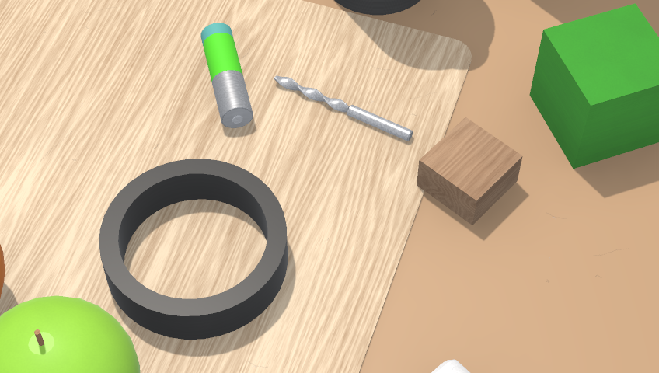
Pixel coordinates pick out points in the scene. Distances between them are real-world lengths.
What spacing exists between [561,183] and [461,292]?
0.091m

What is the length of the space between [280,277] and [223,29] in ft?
0.543

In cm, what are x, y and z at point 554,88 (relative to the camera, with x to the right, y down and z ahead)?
(12.3, -5.3, 70.2)

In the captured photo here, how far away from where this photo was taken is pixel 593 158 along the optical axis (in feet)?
2.324

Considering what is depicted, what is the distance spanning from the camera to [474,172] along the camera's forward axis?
2.222 feet

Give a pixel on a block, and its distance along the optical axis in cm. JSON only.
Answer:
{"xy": [468, 170], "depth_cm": 67.8}

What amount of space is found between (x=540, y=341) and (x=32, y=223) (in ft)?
0.900

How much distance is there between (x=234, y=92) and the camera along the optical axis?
28.12 inches

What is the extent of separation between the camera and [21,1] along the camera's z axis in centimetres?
77.7

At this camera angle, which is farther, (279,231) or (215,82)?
(215,82)

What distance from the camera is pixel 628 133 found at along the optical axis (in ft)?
2.296

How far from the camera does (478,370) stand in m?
0.638

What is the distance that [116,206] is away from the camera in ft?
2.174

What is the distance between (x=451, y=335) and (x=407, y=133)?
0.124m

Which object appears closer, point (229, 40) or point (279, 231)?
point (279, 231)

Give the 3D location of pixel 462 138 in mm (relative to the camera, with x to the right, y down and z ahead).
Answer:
(72, -26, 690)

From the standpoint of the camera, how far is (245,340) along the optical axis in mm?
645

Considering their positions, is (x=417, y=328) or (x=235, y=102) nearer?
(x=417, y=328)
